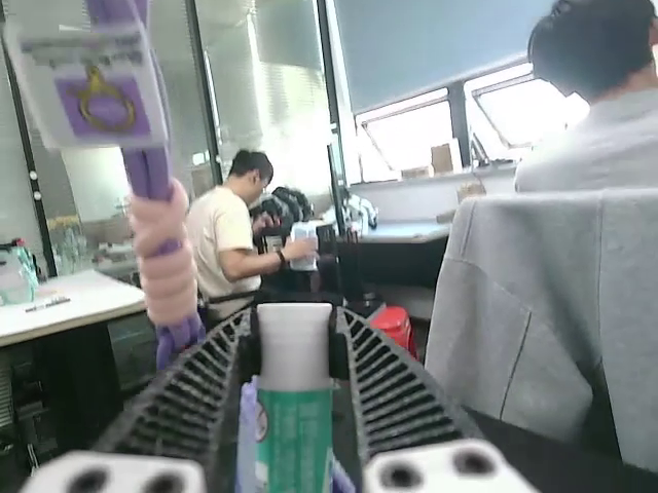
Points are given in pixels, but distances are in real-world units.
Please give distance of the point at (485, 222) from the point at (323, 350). 0.511 m
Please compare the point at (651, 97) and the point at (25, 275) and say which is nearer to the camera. The point at (651, 97)
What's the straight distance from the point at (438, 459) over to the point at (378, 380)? 0.024 m
